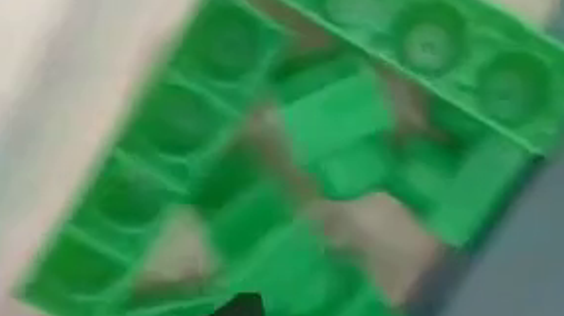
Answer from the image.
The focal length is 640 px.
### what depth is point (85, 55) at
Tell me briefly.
24.8 centimeters, roughly.

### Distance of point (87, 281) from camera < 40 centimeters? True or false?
True

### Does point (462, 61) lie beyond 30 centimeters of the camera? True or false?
False

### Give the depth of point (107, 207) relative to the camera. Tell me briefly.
Approximately 23.5 centimeters.

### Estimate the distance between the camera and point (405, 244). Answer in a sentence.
It's 27.8 centimeters away.

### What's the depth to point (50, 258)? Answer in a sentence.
The camera is 23.5 centimeters from point (50, 258).

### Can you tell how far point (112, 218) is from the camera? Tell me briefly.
Roughly 23.7 centimeters.

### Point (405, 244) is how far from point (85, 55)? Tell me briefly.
About 15.2 centimeters.

